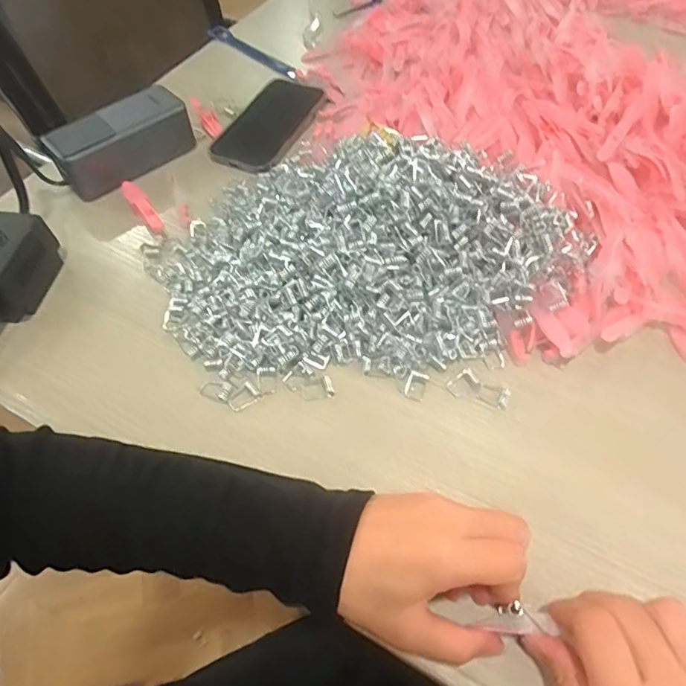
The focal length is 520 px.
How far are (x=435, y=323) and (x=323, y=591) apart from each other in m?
0.21

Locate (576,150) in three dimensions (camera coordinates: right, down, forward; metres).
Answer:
(0.209, -0.172, 0.469)

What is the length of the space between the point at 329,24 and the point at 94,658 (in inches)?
41.91

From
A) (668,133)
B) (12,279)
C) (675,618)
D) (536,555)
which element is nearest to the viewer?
(675,618)

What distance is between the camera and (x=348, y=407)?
0.38m

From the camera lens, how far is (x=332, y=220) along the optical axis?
40.7 centimetres

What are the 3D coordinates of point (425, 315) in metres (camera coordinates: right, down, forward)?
(0.062, -0.020, 0.394)

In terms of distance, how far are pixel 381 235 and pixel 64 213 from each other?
1.015ft

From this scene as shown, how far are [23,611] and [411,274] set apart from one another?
3.189 feet

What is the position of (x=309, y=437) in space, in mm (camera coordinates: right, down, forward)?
(-24, 65, 364)

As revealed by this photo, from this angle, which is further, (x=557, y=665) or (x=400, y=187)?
(x=400, y=187)

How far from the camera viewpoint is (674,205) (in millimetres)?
440

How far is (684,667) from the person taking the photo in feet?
0.73

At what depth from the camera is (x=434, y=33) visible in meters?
0.62

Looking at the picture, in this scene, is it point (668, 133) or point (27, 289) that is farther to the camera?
point (668, 133)

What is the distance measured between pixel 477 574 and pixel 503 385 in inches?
6.23

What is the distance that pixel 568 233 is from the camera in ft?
1.35

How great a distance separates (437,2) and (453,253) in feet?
1.47

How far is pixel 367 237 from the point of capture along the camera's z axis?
1.306 ft

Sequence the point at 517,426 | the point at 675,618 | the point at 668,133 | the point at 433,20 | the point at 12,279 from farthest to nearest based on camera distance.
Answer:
1. the point at 433,20
2. the point at 668,133
3. the point at 12,279
4. the point at 517,426
5. the point at 675,618

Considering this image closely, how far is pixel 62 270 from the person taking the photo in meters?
0.45

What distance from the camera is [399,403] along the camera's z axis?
37.8 centimetres

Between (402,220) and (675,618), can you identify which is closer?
(675,618)
